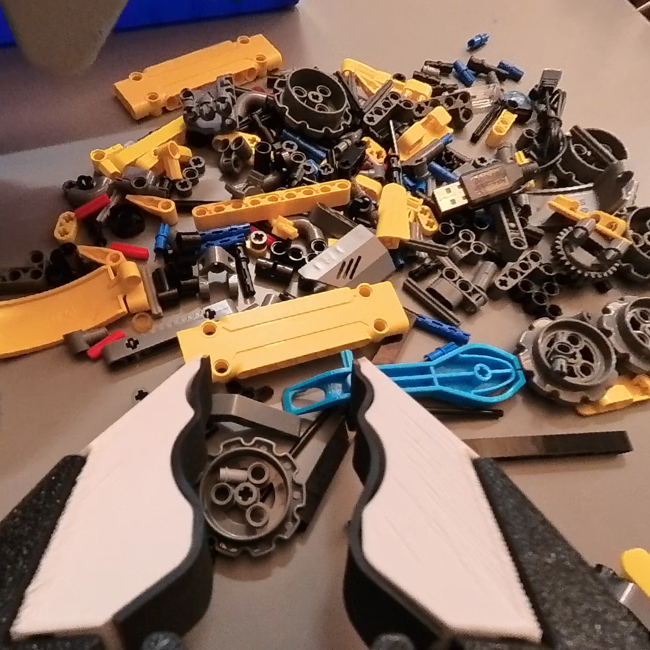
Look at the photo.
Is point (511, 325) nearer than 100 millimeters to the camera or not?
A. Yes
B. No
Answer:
B. No
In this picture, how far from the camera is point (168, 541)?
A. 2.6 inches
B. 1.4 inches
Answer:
A. 2.6 inches
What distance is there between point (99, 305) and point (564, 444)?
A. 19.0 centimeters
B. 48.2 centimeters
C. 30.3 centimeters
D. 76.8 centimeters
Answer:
A. 19.0 centimeters
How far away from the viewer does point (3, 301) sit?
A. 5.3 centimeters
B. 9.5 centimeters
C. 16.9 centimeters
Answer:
C. 16.9 centimeters
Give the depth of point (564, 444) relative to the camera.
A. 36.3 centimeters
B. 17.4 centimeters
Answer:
B. 17.4 centimeters
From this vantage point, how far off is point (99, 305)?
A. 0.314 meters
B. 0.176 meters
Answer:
B. 0.176 meters
